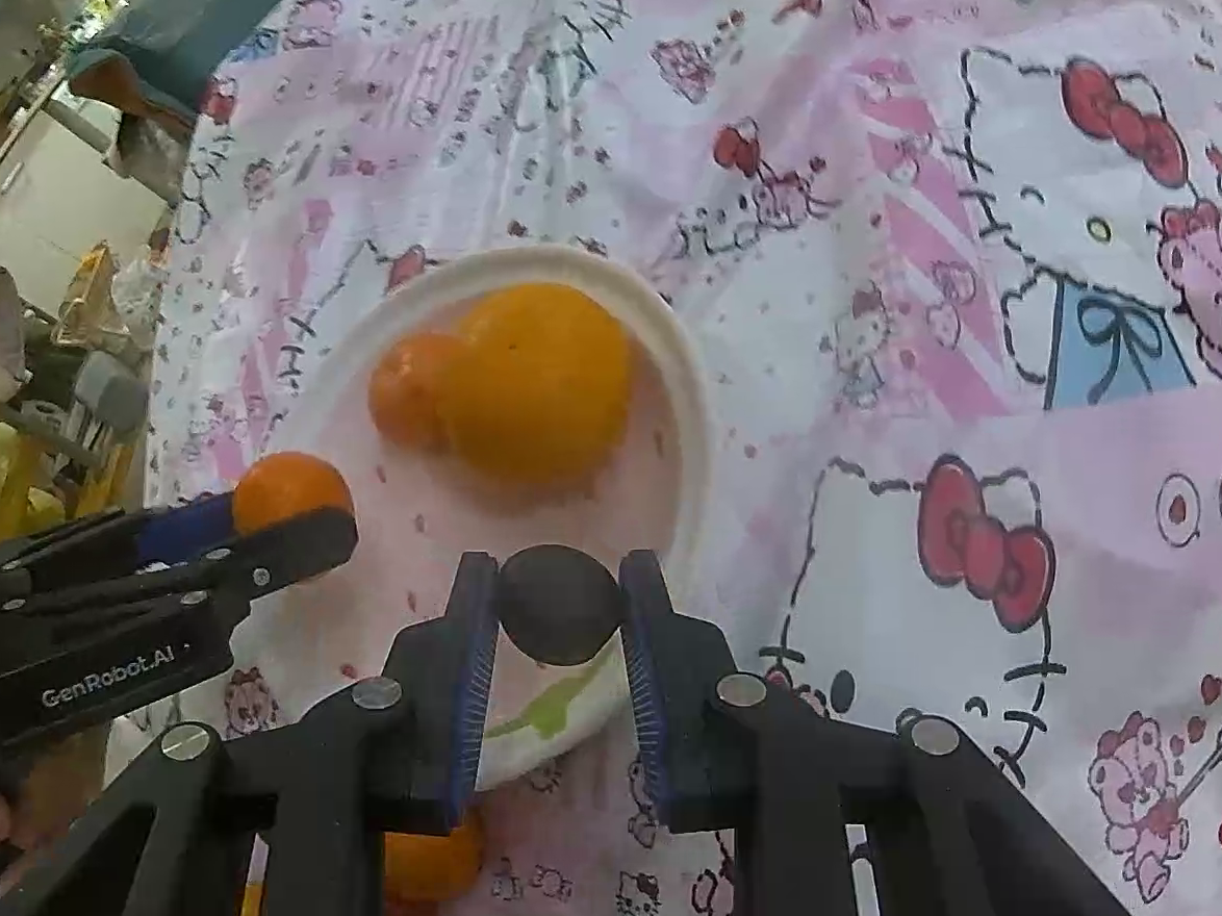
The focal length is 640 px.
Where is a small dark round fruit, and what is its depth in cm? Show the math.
Position in the image: (561, 603)
Endpoints: (556, 666), (564, 545)
Span in the image = √((564 − 556)² + (666 − 545)²) = 121 px
True span ≈ 2.4 cm
Depth = focal length × true span ÷ span in the image = 640 × 2.4 ÷ 121 = 12.7 cm
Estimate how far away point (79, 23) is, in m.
1.825
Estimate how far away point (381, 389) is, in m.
0.240
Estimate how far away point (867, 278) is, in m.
0.170
